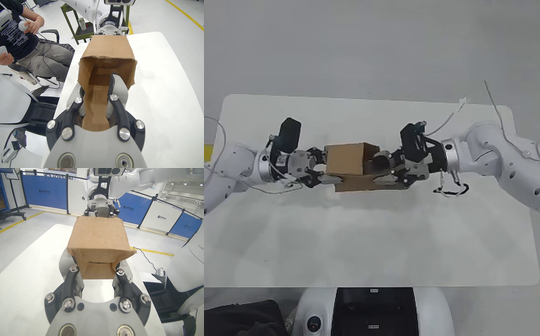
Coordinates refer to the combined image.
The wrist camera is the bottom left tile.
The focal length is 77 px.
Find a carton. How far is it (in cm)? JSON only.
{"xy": [97, 238], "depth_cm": 10.0}
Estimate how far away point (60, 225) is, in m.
0.644
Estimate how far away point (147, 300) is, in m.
0.068
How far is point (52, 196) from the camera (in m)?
2.478
